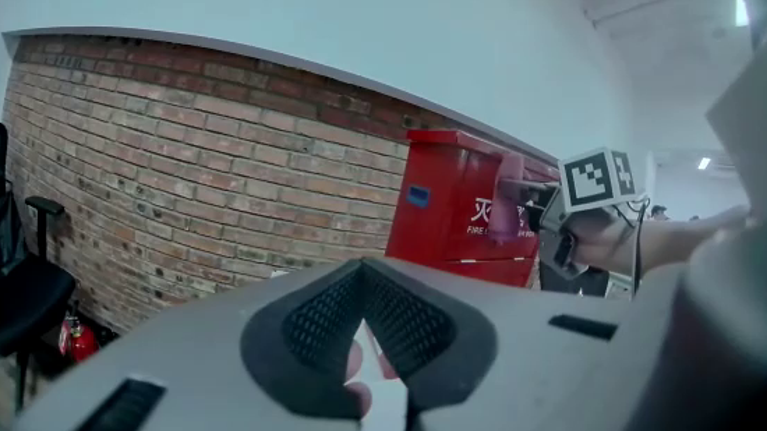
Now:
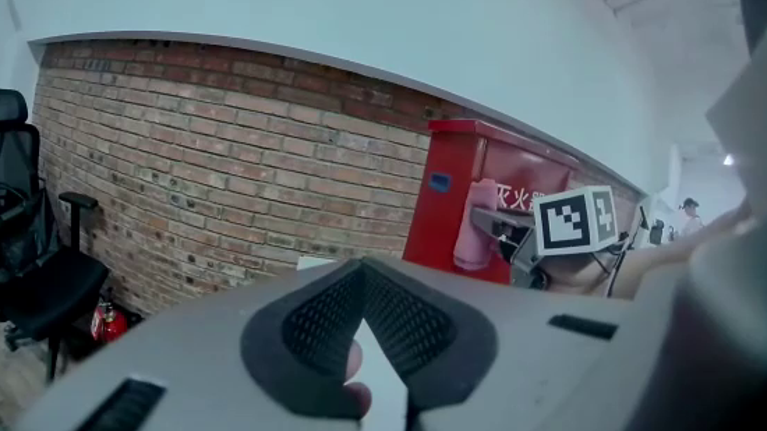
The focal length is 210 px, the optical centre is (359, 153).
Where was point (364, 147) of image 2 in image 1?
[340, 156]
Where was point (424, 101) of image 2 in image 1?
[403, 109]
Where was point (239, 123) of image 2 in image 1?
[208, 128]
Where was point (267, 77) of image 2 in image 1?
[239, 80]
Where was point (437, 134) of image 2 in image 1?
[416, 144]
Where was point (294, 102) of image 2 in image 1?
[268, 107]
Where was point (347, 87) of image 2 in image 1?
[324, 92]
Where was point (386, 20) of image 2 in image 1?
[366, 25]
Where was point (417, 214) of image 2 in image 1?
[395, 226]
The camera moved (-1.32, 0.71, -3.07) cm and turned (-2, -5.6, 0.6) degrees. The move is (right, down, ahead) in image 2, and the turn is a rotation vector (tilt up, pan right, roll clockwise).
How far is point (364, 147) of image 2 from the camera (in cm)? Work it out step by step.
In image 1: (340, 156)
Lens distortion: small
With the camera's turn undone = (340, 156) rotated by (2, 5.6, -0.6) degrees = (361, 149)
Disparity in x = 361 - 364 = -3 px, too small to triangulate
Depth ~ 75.6 cm
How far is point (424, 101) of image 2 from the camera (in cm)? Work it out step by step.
In image 1: (403, 109)
Lens distortion: small
With the camera's turn undone = (403, 109) rotated by (2, 5.6, -0.6) degrees = (425, 99)
Disparity in y = 99 - 101 = -2 px, too small to triangulate
Depth ~ 78.1 cm
